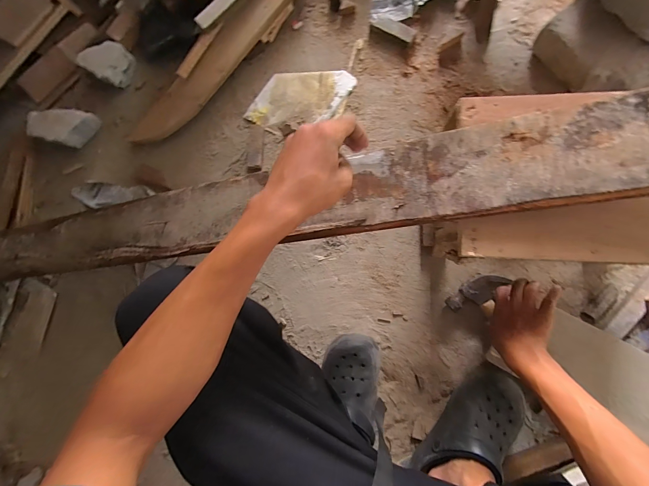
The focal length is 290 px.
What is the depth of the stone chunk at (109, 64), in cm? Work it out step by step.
Opposite edges: (78, 53), (131, 80)
Physical size ≈ 14.4 cm
Apparent size = √((131 − 78)² + (80 − 53)²) = 59 px
Depth = focal length × physical size ÷ apparent size = 290 × 14.4 ÷ 59 = 70.8 cm
